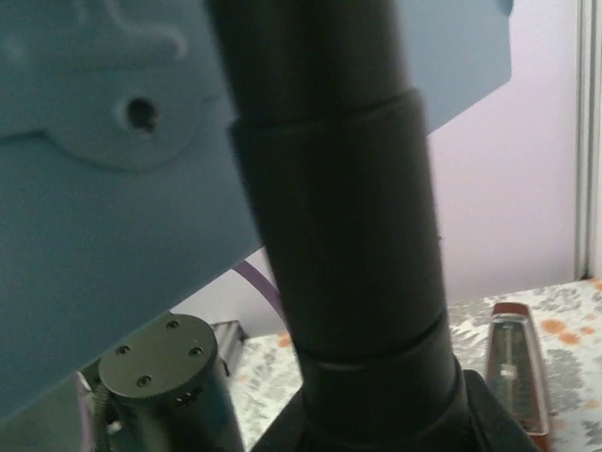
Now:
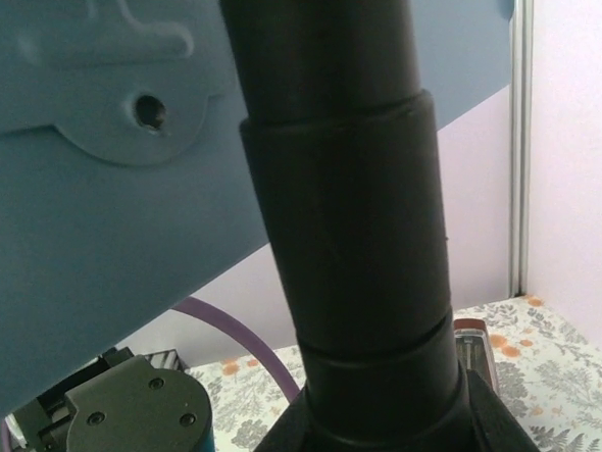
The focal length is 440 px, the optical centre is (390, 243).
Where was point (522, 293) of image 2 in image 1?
[589, 276]
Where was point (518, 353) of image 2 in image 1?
[577, 341]
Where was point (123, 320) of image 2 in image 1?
on the gripper
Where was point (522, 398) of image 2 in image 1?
[577, 389]
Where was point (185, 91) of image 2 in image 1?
moved
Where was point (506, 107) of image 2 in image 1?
[572, 72]
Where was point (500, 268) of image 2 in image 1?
[565, 248]
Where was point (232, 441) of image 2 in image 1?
[280, 411]
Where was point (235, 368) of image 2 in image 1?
[288, 341]
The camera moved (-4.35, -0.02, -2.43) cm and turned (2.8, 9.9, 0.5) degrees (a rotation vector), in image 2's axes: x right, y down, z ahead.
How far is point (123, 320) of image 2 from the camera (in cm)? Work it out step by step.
Match in image 1: it moves with the camera, so can't triangulate
Depth ~ 7.4 cm
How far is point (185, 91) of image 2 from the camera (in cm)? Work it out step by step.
Match in image 1: it moved, so can't triangulate
Depth ~ 7.5 cm
